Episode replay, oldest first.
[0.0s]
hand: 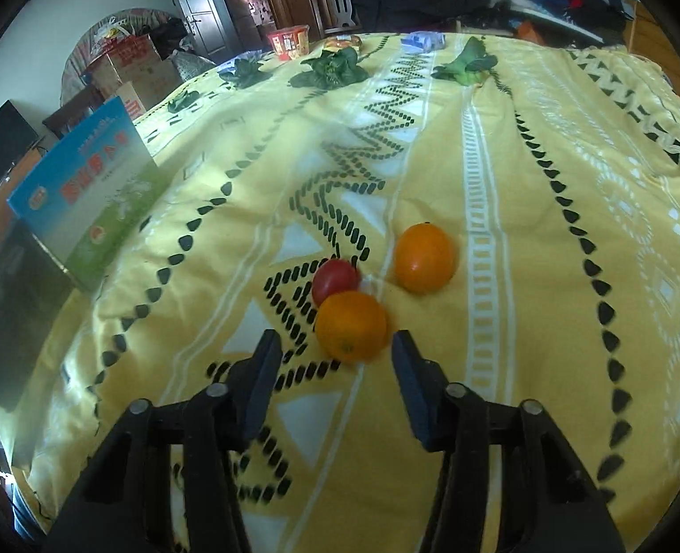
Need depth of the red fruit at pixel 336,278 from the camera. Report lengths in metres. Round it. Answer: 0.15 metres
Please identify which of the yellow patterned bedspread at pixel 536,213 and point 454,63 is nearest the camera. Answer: the yellow patterned bedspread at pixel 536,213
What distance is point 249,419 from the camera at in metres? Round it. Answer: 0.07 metres
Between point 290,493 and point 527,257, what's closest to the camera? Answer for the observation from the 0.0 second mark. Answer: point 290,493
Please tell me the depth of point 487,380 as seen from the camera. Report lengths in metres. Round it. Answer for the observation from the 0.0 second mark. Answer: 0.11 metres
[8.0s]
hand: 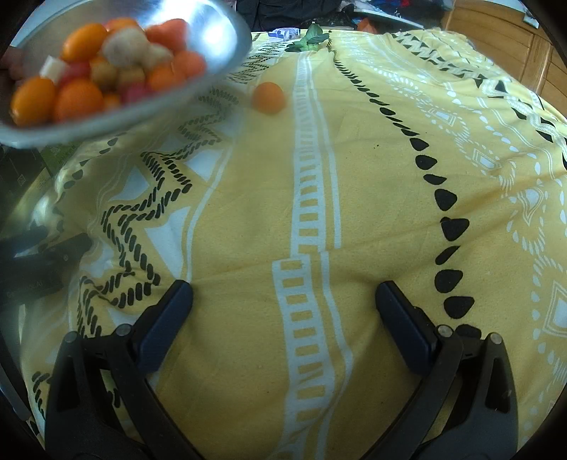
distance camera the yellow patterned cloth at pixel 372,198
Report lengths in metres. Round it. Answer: 0.12 metres
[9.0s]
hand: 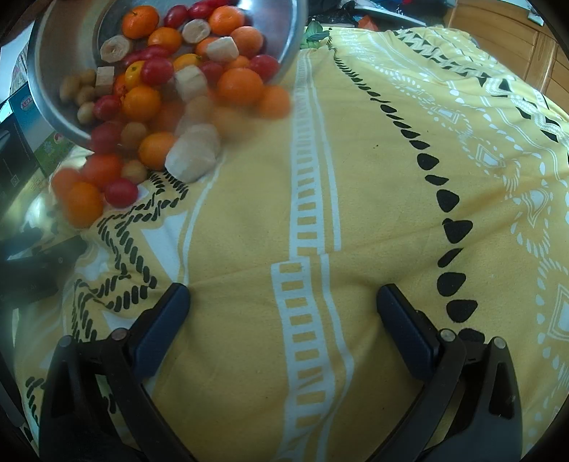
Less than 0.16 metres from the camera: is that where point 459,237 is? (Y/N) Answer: Y
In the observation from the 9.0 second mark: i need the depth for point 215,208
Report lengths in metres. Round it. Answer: 0.12 metres
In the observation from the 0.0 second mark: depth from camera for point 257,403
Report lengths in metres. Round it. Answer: 0.08 metres
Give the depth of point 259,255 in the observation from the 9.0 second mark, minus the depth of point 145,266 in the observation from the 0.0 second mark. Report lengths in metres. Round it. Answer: -0.09 metres
